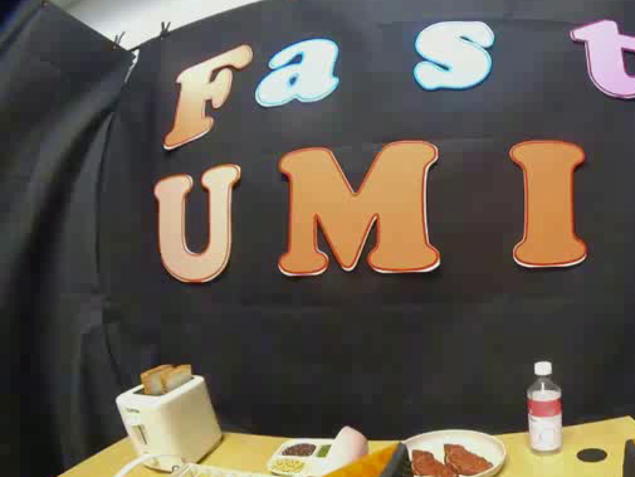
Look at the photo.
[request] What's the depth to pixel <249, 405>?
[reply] 899mm.
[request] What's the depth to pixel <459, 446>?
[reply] 587mm.
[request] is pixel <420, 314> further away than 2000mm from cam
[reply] No.
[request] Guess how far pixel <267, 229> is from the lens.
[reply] 909mm.
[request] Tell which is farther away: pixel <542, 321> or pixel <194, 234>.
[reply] Pixel <194, 234>.
